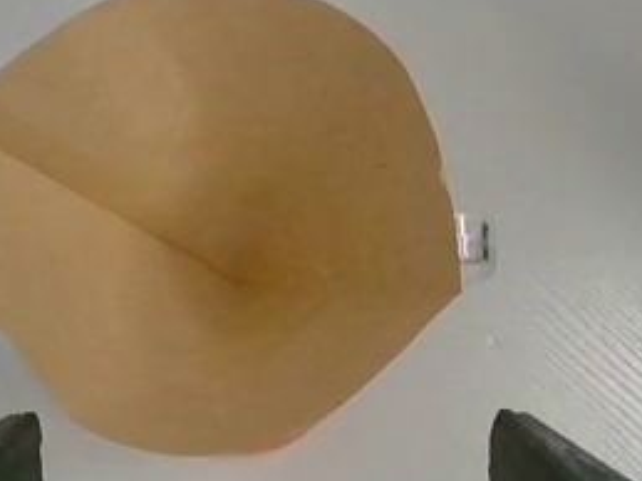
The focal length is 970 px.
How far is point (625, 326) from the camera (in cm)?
43.3
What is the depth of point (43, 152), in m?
0.231
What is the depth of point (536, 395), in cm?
42.8
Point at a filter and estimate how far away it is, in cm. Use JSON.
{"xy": [206, 221], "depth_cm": 27.2}
